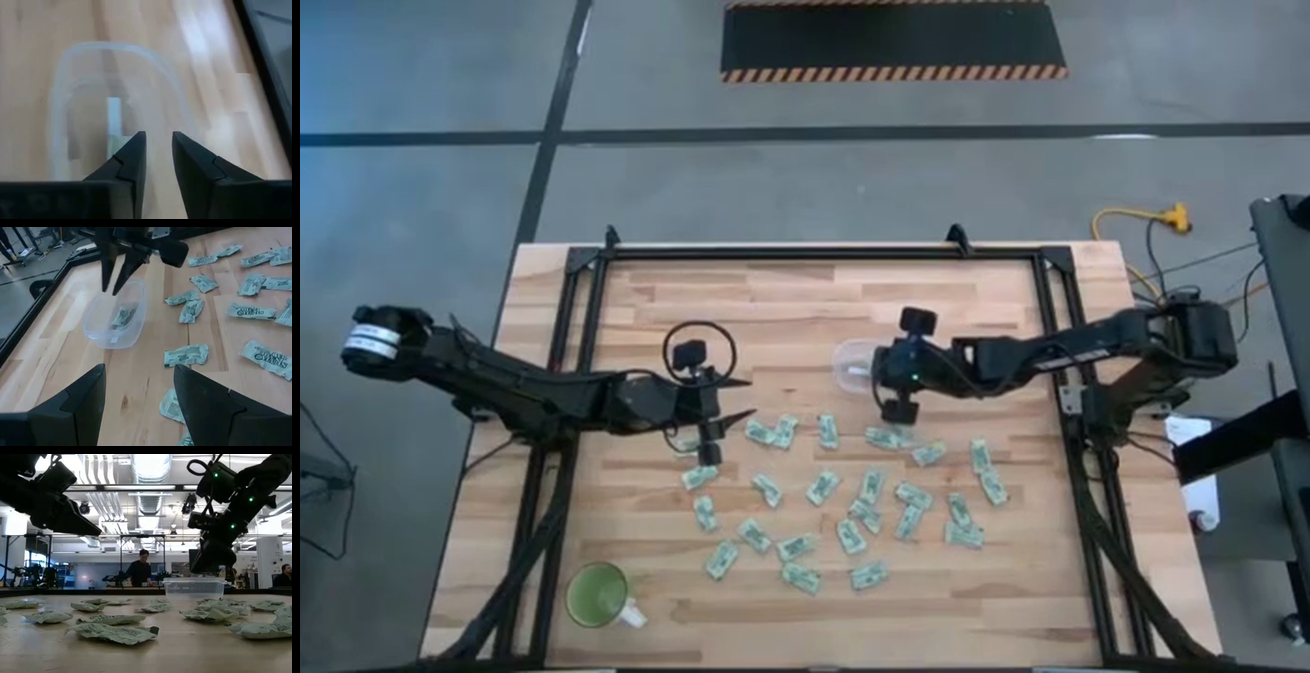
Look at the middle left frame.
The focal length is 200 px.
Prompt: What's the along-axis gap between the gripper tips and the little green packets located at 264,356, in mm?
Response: Something like 115 millimeters.

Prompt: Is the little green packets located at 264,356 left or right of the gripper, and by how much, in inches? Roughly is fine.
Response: Something like 6 inches to the right.

